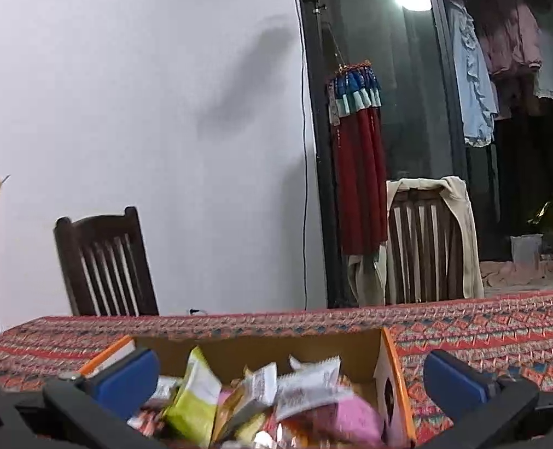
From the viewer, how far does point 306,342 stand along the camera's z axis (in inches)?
17.67

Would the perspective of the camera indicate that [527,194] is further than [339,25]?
Yes

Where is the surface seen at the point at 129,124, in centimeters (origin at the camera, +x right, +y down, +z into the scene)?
(-52.8, -36.6, 136.8)

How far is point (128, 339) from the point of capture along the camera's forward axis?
478mm

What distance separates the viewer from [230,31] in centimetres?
196.5

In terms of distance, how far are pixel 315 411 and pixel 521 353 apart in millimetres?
334

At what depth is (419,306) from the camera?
0.696 meters

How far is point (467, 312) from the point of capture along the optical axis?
0.629m

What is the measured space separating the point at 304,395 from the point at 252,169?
1769 millimetres

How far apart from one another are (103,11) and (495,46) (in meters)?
2.605

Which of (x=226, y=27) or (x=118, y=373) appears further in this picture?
(x=226, y=27)

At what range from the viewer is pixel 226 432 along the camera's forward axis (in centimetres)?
29.5

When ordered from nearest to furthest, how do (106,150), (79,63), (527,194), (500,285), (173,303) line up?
(79,63) < (106,150) < (173,303) < (500,285) < (527,194)

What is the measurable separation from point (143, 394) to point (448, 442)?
90 mm

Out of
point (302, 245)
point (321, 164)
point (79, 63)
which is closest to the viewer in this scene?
point (79, 63)

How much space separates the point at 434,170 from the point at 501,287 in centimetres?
148.7

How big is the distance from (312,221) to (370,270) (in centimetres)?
48.3

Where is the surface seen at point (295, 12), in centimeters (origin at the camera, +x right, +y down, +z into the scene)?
(9.0, -111.1, 192.1)

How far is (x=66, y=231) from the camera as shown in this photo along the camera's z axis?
95.0cm

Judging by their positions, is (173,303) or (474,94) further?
(474,94)

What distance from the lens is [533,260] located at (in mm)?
3169

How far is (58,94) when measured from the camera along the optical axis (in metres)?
0.976

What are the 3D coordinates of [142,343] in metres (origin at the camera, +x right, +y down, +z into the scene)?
(-0.174, 0.150, 0.488)
